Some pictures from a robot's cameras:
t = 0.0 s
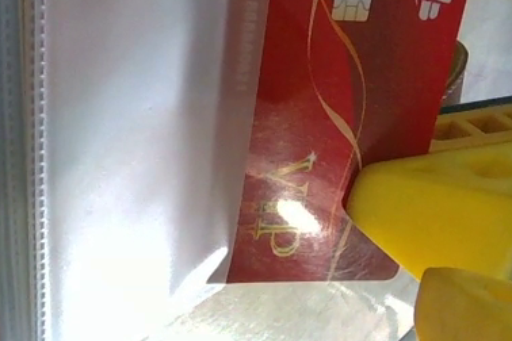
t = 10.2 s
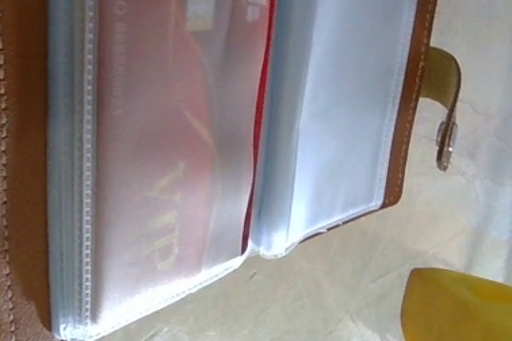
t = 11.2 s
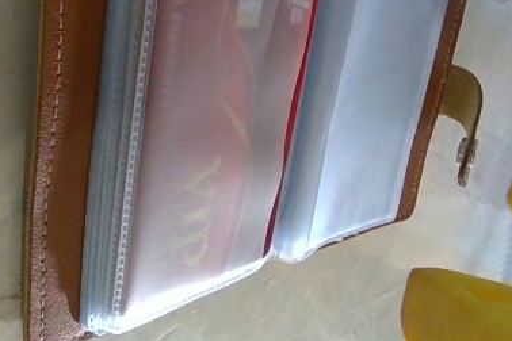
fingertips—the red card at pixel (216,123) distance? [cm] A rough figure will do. 4 cm.
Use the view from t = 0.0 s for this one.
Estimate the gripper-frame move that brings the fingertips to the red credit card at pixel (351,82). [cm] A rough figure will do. Right: 4 cm, up: 2 cm, forward: 4 cm.
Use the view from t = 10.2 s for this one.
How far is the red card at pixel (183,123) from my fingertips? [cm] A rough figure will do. 4 cm.
